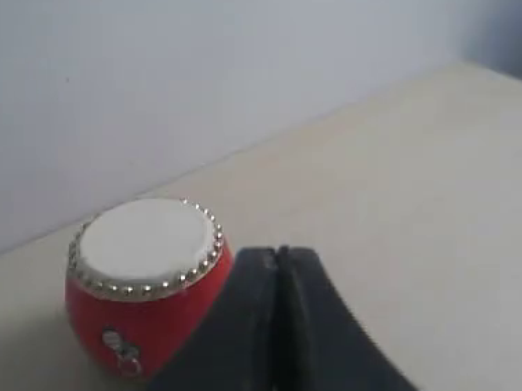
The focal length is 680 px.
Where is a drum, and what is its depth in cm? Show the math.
Location: (145, 282)
Edges: (83, 346), (198, 205)
Size in pixels = sqrt((198 - 83)^2 + (346 - 205)^2) = 182 px
True size ≈ 14.0 cm
Distance from the camera = focal length * true size / size in pixels = 680 * 14.0 / 182 = 52.3 cm
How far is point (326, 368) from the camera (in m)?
0.08
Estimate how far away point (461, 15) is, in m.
1.06
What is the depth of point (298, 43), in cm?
85.6
